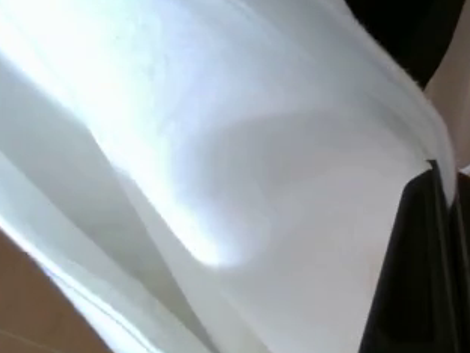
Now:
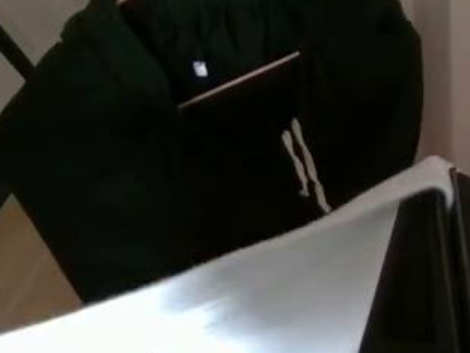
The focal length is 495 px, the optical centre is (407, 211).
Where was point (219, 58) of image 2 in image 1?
out of view
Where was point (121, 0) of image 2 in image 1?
out of view
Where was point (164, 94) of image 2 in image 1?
out of view
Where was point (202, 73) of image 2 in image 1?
out of view
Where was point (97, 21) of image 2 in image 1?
out of view
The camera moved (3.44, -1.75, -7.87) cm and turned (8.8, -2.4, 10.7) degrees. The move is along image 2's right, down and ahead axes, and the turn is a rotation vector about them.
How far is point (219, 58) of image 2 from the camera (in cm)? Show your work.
Same point in image 1: out of view, so can't triangulate
Depth ≈ 52.4 cm
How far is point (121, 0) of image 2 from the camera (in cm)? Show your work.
Same point in image 1: out of view, so can't triangulate
Depth ≈ 42.9 cm
